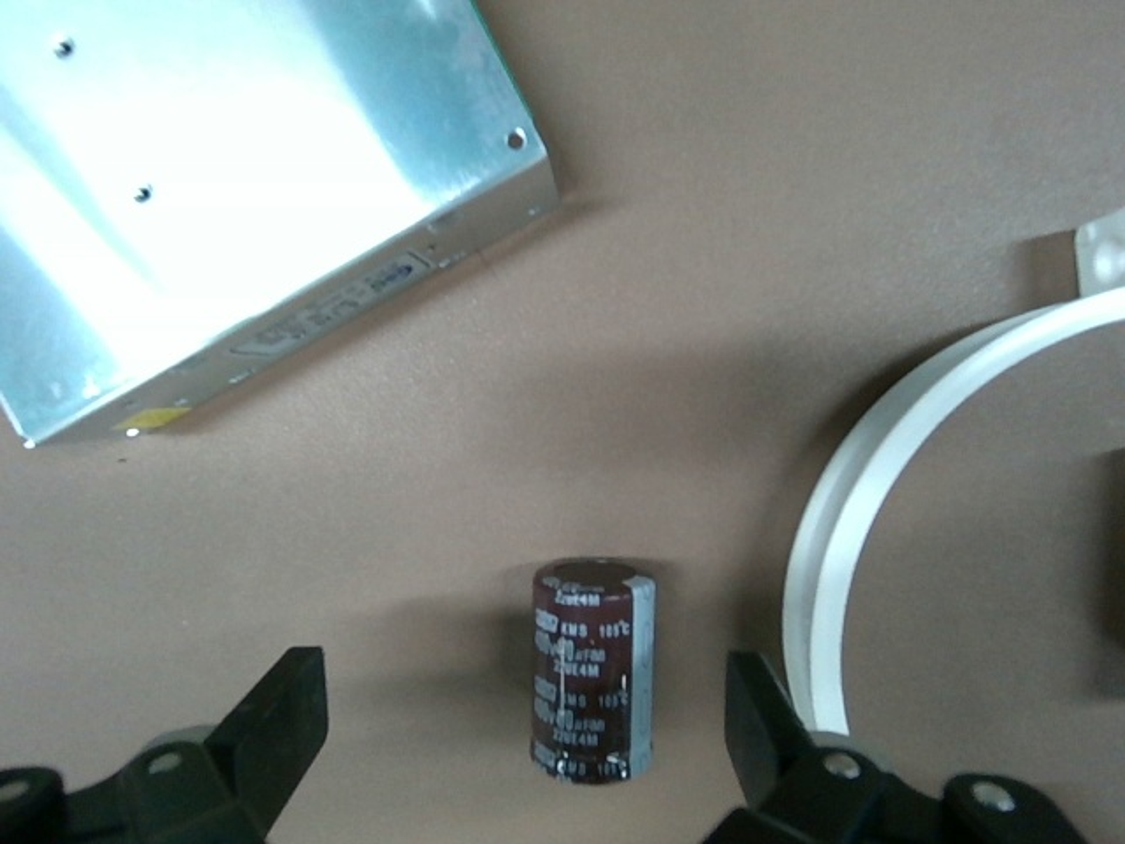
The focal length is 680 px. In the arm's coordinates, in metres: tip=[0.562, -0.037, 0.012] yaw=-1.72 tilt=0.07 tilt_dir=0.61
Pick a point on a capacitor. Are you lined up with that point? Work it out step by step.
Capacitor: at (595, 667)
Going straight down, the gripper lands at: (525, 687)
Offset right in the image ≈ 0.017 m
Offset up in the image ≈ 0.009 m
Image right, in the arm's axes = (cos(yaw), sin(yaw)) = (cos(-1.72), sin(-1.72)) = (-0.149, -0.989)
Image up, in the arm's axes = (-sin(yaw), cos(yaw)) = (0.989, -0.149)
Move = offset right × image right + offset up × image up = 0.017 × (-0.149, -0.989) + 0.009 × (0.989, -0.149) = (0.006, -0.018) m
Goal = tip + move = (0.562, -0.037) + (0.006, -0.018) = (0.568, -0.055) m
Distance to move = √(0.006² + (-0.018)²) = 0.019 m
Lined up (within 0.02 m)? 0.019 < 0.02, so yes
